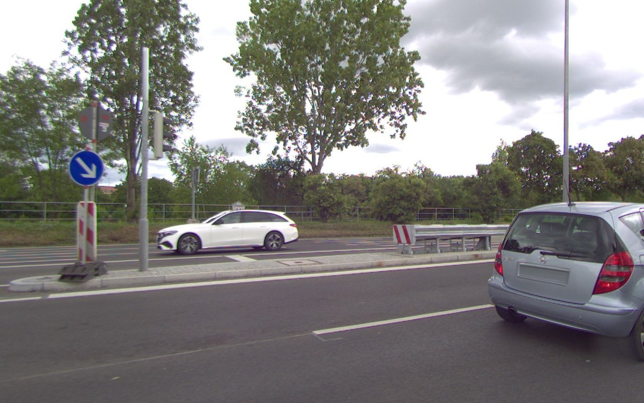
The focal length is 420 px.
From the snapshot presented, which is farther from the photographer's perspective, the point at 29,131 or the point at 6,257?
the point at 29,131

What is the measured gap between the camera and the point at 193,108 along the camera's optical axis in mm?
26303

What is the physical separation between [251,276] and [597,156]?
56311 millimetres

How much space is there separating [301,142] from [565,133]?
2789cm

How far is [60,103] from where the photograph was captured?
95.4ft

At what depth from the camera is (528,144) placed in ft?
163

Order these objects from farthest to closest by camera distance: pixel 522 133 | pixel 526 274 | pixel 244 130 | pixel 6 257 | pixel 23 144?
pixel 522 133 → pixel 244 130 → pixel 23 144 → pixel 6 257 → pixel 526 274

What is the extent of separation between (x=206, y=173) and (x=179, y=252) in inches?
918

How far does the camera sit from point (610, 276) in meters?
3.81

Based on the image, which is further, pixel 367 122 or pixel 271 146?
pixel 271 146

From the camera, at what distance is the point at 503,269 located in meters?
4.19

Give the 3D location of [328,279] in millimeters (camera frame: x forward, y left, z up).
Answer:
(8125, -129, -1435)

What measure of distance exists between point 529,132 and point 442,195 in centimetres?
1511

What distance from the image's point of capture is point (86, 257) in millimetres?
12313

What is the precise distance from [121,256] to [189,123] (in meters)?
14.1

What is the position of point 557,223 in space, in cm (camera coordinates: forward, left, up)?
(384, -220, -20)

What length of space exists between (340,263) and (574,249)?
6260mm

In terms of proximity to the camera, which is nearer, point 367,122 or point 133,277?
point 133,277

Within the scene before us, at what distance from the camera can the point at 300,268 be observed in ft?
30.1

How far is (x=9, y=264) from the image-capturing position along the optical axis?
1060cm

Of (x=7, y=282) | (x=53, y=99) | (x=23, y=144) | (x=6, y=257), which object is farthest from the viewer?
(x=53, y=99)

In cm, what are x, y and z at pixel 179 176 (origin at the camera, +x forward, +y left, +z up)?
(3735, 1226, 205)

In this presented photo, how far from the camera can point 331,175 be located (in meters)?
29.5
